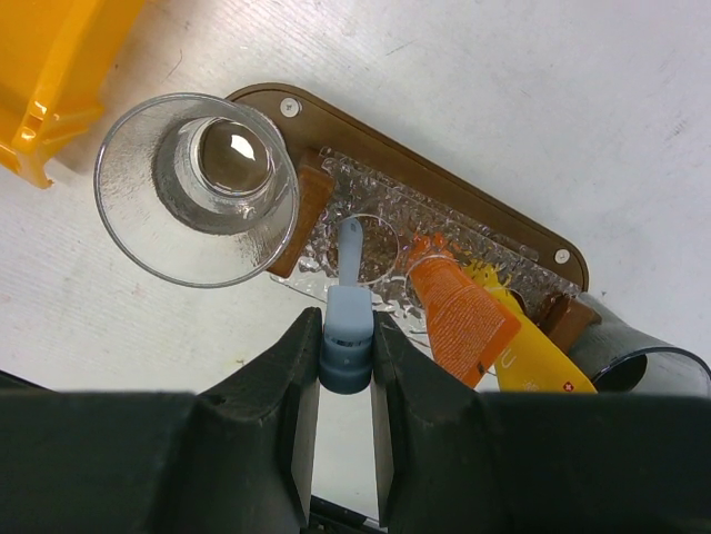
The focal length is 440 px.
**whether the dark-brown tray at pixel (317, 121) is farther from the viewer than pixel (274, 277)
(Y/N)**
N.

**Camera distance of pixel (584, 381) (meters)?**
0.175 m.

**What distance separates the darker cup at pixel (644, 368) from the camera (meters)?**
0.282 m.

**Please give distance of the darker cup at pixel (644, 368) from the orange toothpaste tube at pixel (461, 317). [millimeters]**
178 mm.

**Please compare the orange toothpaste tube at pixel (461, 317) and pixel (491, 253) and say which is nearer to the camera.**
The orange toothpaste tube at pixel (461, 317).

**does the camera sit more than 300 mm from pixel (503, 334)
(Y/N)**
N.

